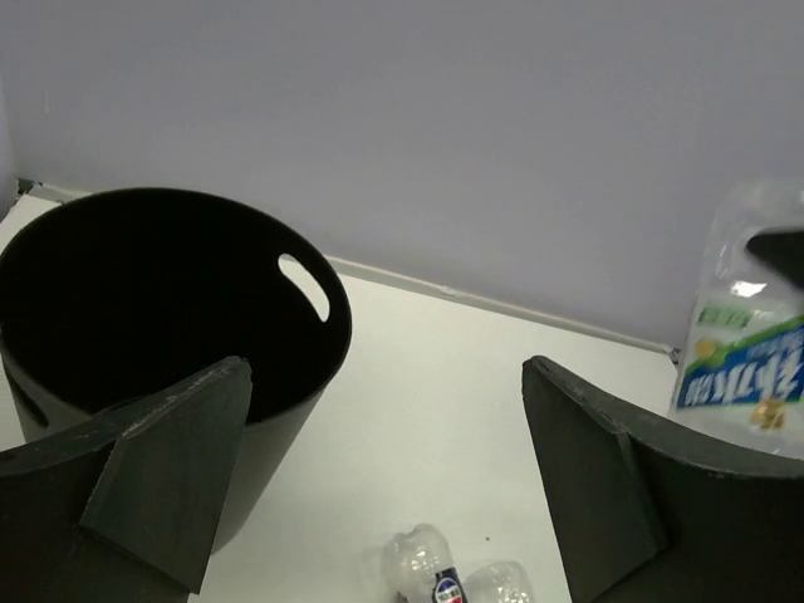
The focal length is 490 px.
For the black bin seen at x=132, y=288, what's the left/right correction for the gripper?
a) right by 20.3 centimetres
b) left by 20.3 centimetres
b) left by 20.3 centimetres
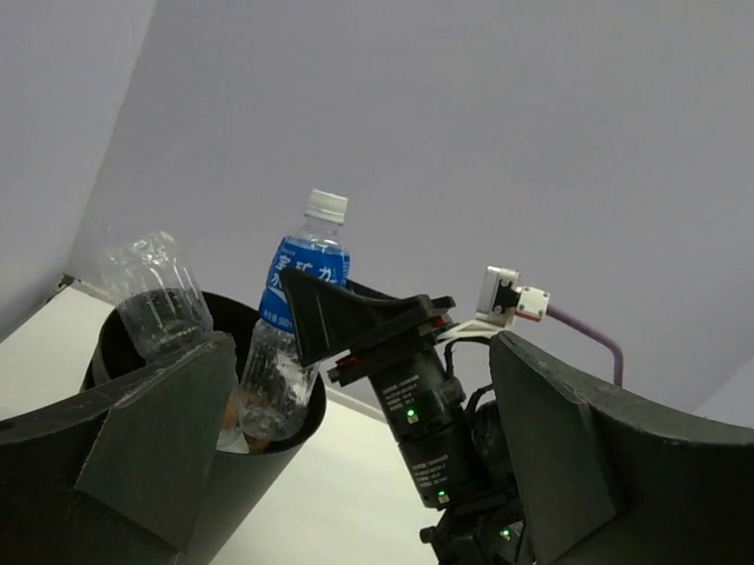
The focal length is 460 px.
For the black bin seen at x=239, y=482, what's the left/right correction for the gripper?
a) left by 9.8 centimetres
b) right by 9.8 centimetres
a) left by 9.8 centimetres
